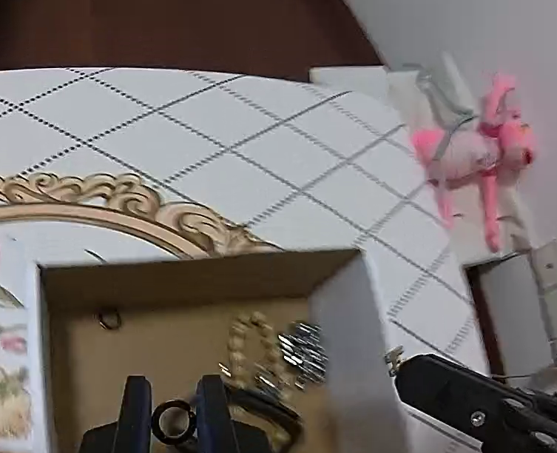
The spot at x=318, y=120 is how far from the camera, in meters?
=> ~0.394 meters
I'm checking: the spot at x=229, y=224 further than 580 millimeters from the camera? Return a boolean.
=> False
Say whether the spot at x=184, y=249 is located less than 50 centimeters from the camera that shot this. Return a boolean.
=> True
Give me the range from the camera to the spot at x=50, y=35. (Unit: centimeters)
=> ~88.8 centimeters
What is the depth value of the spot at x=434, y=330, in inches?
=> ~13.4 inches
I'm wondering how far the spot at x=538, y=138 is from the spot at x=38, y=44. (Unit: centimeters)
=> ~105.0 centimeters
